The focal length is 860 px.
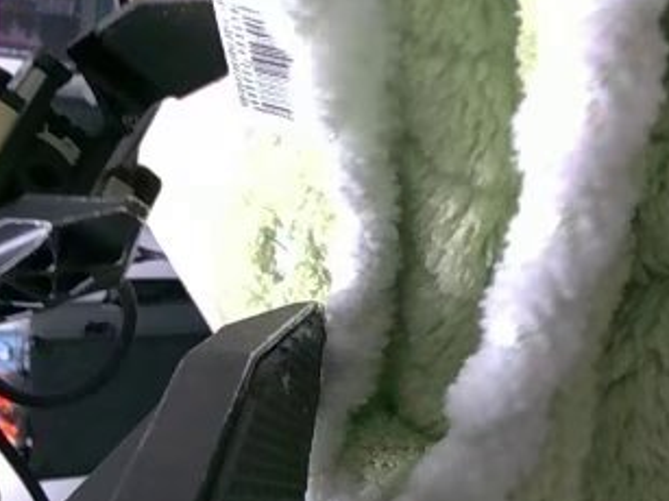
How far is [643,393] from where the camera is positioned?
0.079 meters

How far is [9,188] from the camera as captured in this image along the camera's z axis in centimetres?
22.9

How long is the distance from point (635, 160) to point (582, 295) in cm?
1.2

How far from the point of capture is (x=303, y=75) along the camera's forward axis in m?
0.081

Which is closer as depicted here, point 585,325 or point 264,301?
point 585,325

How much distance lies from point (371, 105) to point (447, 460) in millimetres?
34

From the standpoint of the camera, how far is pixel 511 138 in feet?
0.257

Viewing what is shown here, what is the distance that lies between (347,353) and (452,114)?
1.19 inches

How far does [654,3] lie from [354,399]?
0.054m

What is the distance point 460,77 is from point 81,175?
6.90 inches

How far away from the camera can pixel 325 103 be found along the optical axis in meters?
0.082

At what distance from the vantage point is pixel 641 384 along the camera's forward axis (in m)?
0.078

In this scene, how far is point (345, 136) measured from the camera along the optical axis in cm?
8.4

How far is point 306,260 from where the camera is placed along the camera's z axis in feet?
0.392

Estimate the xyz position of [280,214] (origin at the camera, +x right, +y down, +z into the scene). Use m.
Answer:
(-0.007, -0.005, 0.128)

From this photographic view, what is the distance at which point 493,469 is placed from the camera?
3.01 inches

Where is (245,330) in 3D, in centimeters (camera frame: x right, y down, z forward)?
(-0.9, 0.8, 8.9)

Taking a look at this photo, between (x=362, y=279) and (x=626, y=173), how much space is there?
0.033 m

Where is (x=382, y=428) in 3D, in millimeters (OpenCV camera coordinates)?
(6, 20, 99)
